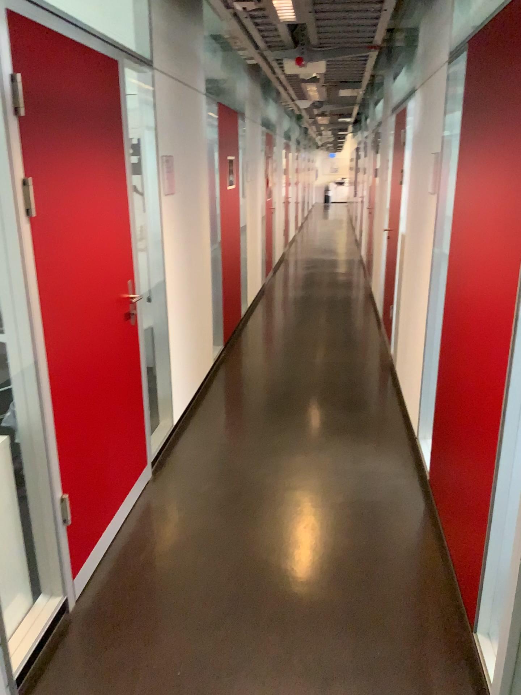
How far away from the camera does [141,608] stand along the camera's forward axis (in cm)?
225

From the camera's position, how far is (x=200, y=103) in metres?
3.92

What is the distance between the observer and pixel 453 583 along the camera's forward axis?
233 cm

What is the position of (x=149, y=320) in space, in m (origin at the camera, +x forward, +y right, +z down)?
(3.14, -0.60, -0.11)

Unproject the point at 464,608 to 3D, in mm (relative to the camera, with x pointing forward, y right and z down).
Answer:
(2082, 736, 964)

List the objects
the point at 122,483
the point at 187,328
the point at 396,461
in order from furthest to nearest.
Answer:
the point at 187,328, the point at 396,461, the point at 122,483

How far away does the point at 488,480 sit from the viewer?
6.39 feet

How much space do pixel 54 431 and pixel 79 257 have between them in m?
0.66

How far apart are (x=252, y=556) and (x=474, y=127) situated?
1954 mm

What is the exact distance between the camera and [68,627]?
7.11ft

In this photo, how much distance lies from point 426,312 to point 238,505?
1445mm

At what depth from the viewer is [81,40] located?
217 centimetres

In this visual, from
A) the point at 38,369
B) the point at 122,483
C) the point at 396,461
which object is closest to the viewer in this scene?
the point at 38,369

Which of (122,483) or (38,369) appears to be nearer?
(38,369)

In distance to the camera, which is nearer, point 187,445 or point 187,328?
point 187,445

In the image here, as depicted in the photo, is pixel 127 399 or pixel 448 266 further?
pixel 127 399

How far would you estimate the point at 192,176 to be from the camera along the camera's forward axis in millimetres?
3916

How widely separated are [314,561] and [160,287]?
5.35ft

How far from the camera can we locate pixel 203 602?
228cm

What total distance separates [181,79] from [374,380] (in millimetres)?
2627

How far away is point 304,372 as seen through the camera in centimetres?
487

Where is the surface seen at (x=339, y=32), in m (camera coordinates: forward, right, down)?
(3.30, 0.46, -1.75)

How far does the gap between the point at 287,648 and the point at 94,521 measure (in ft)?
3.17
